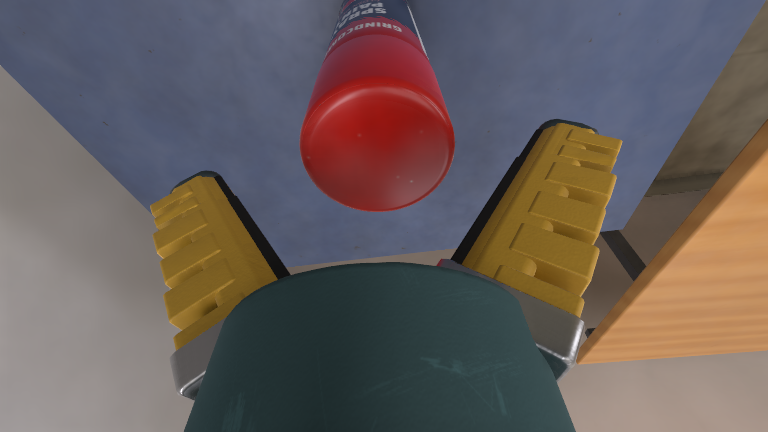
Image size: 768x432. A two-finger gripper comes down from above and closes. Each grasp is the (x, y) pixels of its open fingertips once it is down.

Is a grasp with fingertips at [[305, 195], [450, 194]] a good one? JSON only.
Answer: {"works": false, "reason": "slips"}

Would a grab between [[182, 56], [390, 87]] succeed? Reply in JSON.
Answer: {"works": false, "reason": "finger_hits_object"}

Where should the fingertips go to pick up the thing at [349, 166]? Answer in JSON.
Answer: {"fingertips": [[287, 122], [466, 120]]}

